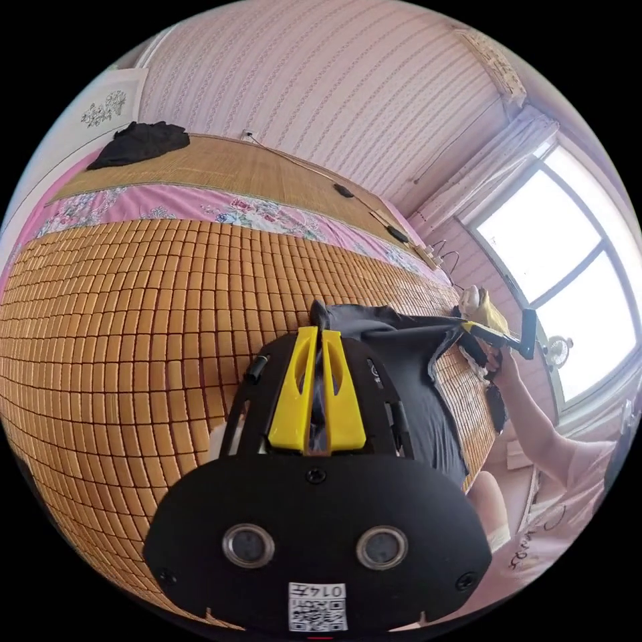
[request] How far off is pixel (366,182) from whoever took this picture?
[reply] about 46.9 inches
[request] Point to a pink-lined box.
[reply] I can't spot any pink-lined box.
[request] Give the pixel coordinates of any shirt.
[reply] (428,408)
[request] What's the range from the camera to pixel (221,236)?
[reply] about 12.0 inches
